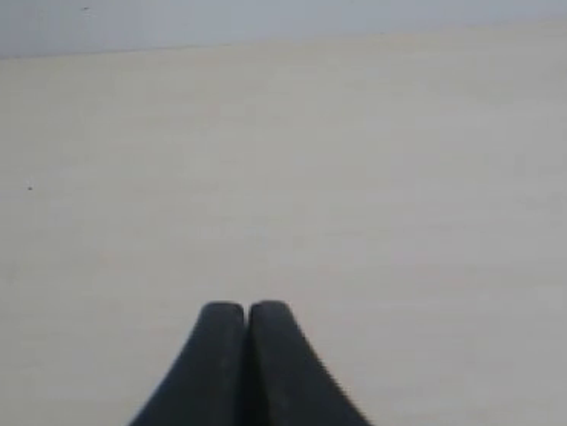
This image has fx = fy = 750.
| depth to the spot at (x=523, y=189) | 19 in |
| depth at the spot at (x=340, y=353) | 15 in |
| depth at the spot at (x=400, y=259) | 17 in |
